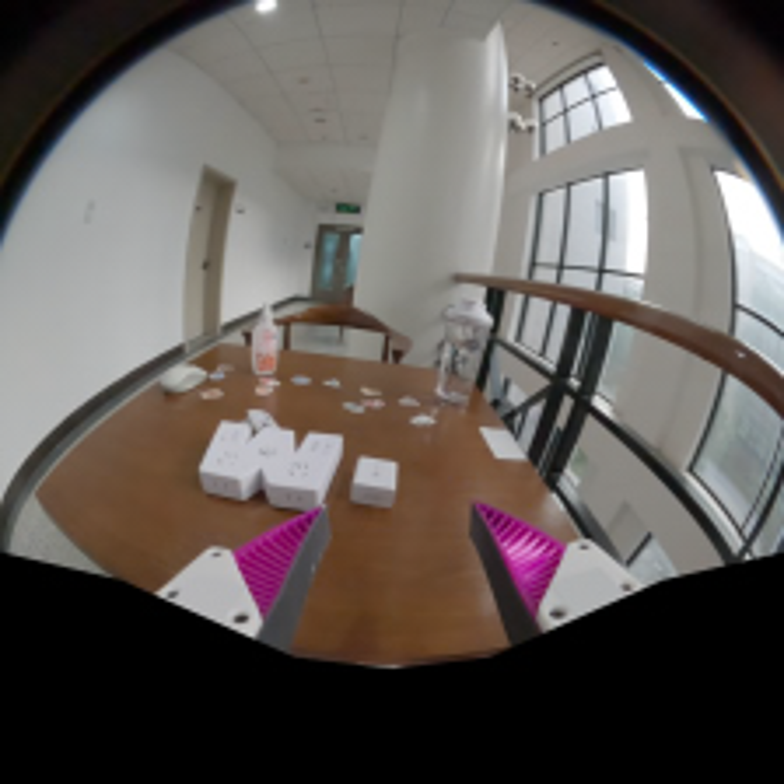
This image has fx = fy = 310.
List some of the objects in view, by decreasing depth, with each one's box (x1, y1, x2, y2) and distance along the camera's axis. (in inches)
1. brown wooden chair: [273, 304, 413, 364], 50.2 in
2. clear plastic bottle: [252, 304, 280, 374], 21.9 in
3. clear plastic bottle: [434, 298, 494, 406], 20.8 in
4. small paper piece: [480, 427, 525, 462], 19.1 in
5. small white box: [350, 458, 399, 508], 12.1 in
6. small white box: [200, 424, 294, 500], 11.1 in
7. small white box: [266, 434, 343, 511], 10.8 in

